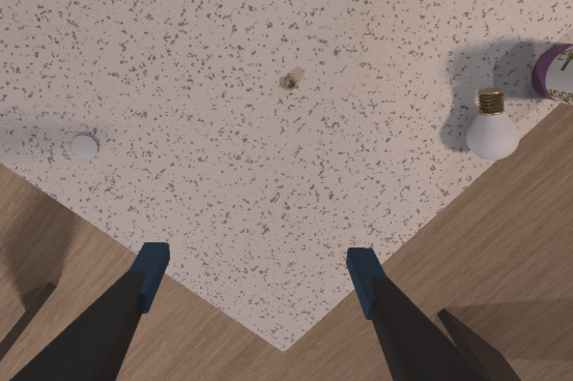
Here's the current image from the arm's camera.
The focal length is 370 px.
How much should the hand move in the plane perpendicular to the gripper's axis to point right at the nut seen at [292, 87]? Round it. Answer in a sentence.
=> For the TCP to aim directly at the nut seen at [292, 87], the required in-plane correction is 2 centimeters right and 4 centimeters up.
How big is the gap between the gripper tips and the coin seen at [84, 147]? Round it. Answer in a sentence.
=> Distance from the claw tips to the coin seen at [84, 147] is estimated at 22 centimeters.
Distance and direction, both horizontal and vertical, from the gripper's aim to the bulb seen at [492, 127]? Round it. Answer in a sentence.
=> The in-plane displacement between the gripper axis and the bulb seen at [492, 127] amounts to 17 centimeters right and 1 centimeter up.
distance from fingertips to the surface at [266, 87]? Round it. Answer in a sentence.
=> The surface at [266, 87] is located 18 centimeters from the end effector's fingertips.
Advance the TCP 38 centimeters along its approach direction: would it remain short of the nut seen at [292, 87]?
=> No.
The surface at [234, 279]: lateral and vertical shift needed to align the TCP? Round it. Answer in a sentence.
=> In the plane at right angles to the fingers, the tool must move to align with the surface at [234, 279] by 2 centimeters left and 14 centimeters down.
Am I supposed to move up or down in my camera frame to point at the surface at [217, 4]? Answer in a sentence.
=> Aiming the end effector at the surface at [217, 4] requires, in the camera image, a move up.
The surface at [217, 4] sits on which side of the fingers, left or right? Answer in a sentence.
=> Relative to my fingers, the surface at [217, 4] is on my left.
